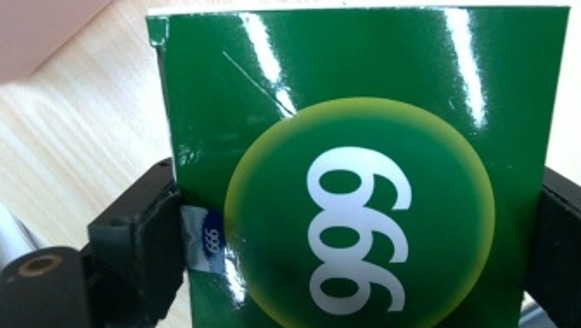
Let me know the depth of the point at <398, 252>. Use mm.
76
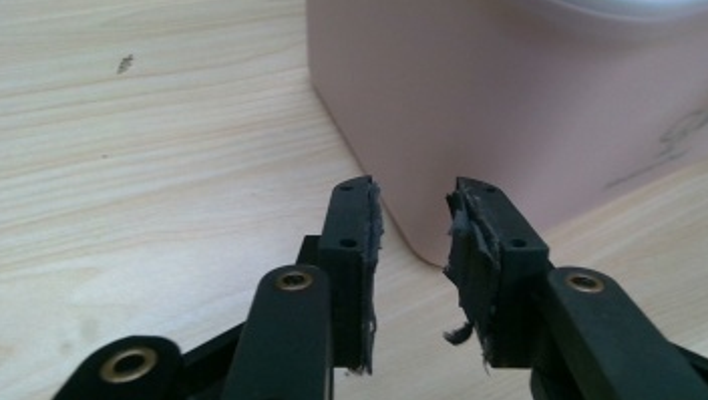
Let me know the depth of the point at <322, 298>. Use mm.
68
